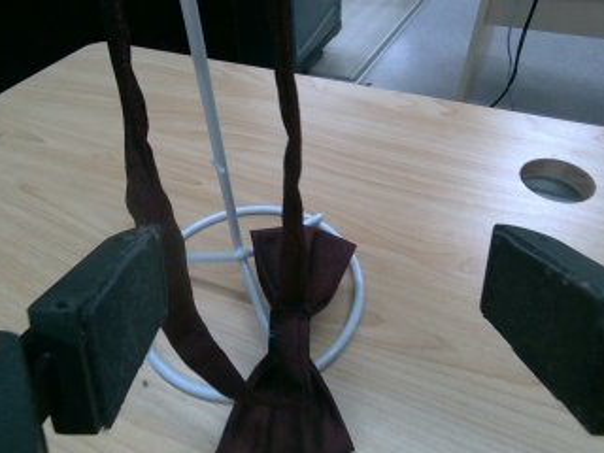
[request] Estimate depth: the point at [329, 23]. I need it in cm.
[reply] About 172.2 cm from the camera.
[request] Tell me whether the point at [414, 21] is closer to the camera than the point at [395, 363].
[reply] nope
[request] Who's farther from the camera here, the point at [418, 42] or the point at [246, 265]?
[reply] The more distant is the point at [418, 42].
[request] What is the direct line distance between the point at [329, 23] and the point at [418, 42], in cm?
[reply] roughly 39.1 cm
[request] does the camera sit more than 9.9 cm from the point at [391, 389]
[reply] yep
[request] What depth does the camera see the point at [504, 342] at, in cm?
[reply] Roughly 21.7 cm.
